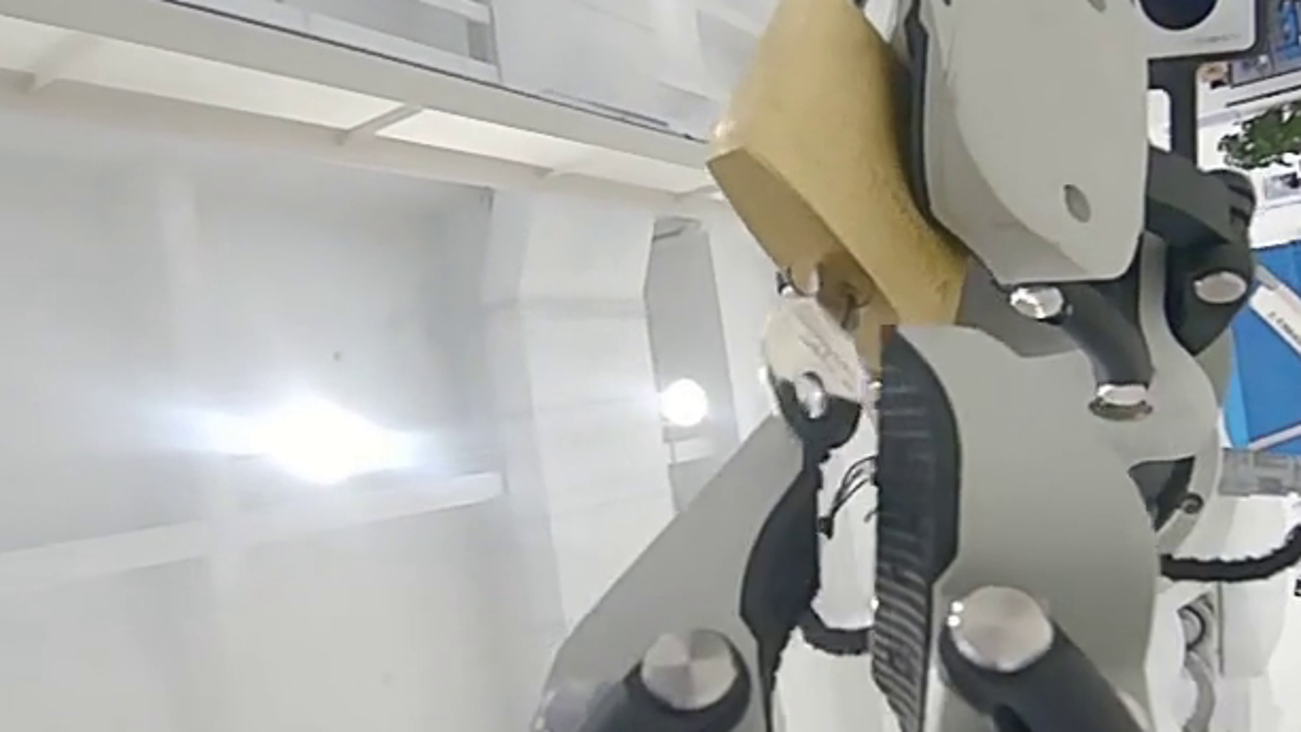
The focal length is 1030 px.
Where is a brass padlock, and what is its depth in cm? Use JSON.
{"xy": [818, 168], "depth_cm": 13.1}
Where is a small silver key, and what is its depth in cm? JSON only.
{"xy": [805, 349], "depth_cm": 13.9}
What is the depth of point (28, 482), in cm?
321.9
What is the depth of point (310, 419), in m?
3.73
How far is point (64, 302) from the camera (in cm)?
330.9
